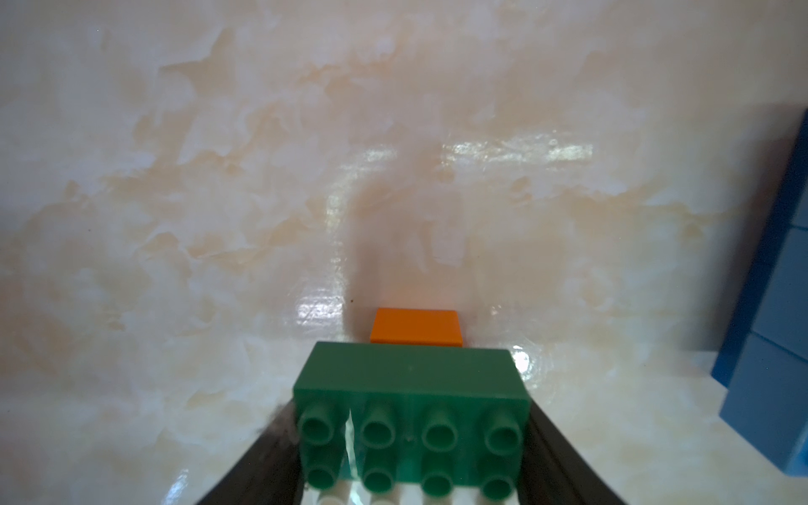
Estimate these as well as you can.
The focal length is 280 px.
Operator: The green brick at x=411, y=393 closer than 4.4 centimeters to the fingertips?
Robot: Yep.
